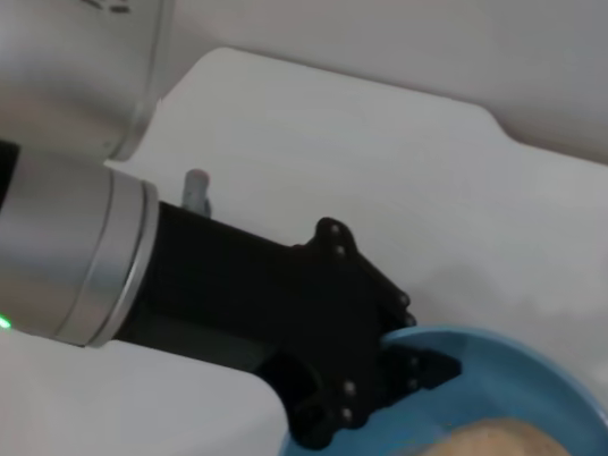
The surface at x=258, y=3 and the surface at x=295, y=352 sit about 426 millimetres from each other.
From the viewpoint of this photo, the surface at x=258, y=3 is 610 millimetres away.
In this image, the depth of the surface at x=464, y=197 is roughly 486 millimetres.
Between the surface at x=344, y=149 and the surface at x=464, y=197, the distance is 131 millimetres.
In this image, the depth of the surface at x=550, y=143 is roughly 509 millimetres.
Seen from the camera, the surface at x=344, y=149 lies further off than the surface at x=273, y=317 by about 319 millimetres.
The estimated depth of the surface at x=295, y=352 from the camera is 263 millimetres.
